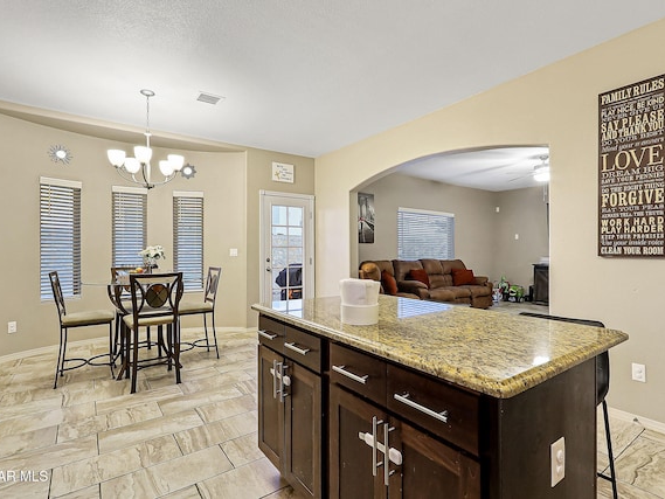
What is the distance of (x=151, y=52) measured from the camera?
2821 millimetres

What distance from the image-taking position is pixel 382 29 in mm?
2553

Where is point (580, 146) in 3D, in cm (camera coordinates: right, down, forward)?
(193, -80, 275)

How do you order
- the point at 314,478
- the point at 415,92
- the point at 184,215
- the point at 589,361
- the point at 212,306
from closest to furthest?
the point at 589,361 → the point at 314,478 → the point at 415,92 → the point at 212,306 → the point at 184,215

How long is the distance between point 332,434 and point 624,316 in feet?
7.86

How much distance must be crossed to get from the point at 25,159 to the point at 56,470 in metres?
3.71

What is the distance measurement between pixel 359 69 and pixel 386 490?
3.04m

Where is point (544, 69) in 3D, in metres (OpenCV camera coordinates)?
(1.79, -1.52, 2.98)

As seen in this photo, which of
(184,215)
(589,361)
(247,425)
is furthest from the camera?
(184,215)

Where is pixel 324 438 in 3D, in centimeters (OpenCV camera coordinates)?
(-3, 78, 148)

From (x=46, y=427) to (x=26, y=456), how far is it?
1.29 feet

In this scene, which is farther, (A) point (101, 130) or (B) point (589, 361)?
(A) point (101, 130)

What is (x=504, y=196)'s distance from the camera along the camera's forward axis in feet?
29.6

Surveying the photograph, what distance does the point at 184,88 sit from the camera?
3471 mm

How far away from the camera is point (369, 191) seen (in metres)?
6.80

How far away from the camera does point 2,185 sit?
4008 mm

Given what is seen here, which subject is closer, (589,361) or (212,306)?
(589,361)

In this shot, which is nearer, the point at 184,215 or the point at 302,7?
the point at 302,7

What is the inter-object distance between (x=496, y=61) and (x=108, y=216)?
192 inches

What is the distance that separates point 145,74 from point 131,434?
289 centimetres

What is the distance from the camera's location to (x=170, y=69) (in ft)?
10.2

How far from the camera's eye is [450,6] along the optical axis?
229 cm

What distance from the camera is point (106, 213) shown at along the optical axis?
191 inches
